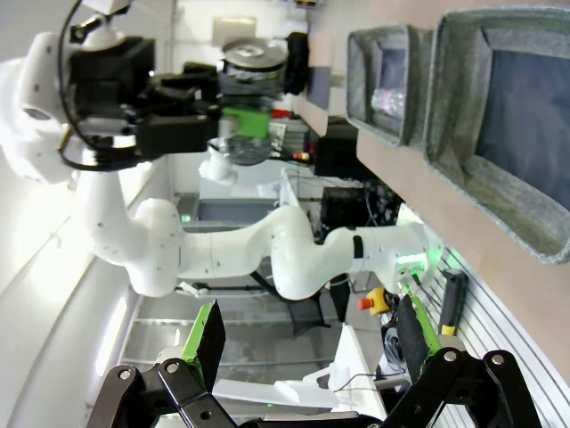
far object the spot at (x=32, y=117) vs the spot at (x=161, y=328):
The spot at (x=161, y=328).
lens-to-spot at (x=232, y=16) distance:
480 cm.
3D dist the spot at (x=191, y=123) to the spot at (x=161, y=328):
352 cm.
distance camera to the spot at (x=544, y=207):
28 cm.
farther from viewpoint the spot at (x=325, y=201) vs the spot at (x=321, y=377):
The spot at (x=325, y=201).
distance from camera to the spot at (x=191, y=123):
22 cm.
